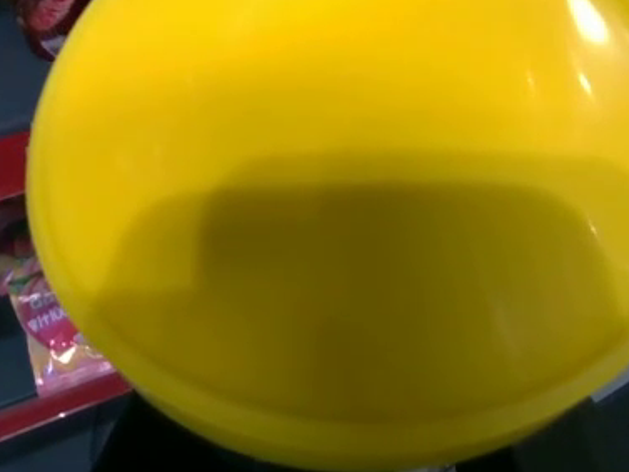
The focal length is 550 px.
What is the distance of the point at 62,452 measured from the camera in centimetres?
86.1

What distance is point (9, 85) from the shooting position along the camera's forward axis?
39.7 cm

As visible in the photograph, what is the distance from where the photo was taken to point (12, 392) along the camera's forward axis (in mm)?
681

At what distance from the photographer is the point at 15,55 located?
0.416m

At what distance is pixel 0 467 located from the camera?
83.9 cm

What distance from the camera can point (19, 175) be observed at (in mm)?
379

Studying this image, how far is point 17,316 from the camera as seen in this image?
27.75 inches
